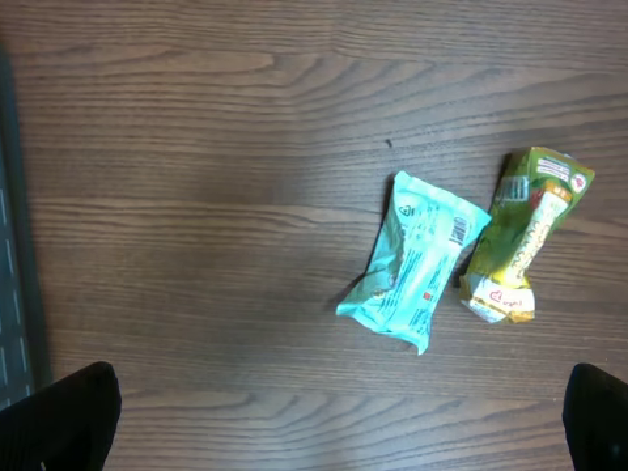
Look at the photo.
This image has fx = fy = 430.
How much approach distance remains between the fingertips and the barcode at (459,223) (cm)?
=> ~23.1 centimetres
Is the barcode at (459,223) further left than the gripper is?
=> no
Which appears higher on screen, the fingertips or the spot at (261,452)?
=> the fingertips
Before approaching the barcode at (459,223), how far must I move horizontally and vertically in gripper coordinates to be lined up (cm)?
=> right: 9.7 centimetres; down: 6.3 centimetres
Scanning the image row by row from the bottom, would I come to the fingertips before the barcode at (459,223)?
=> yes
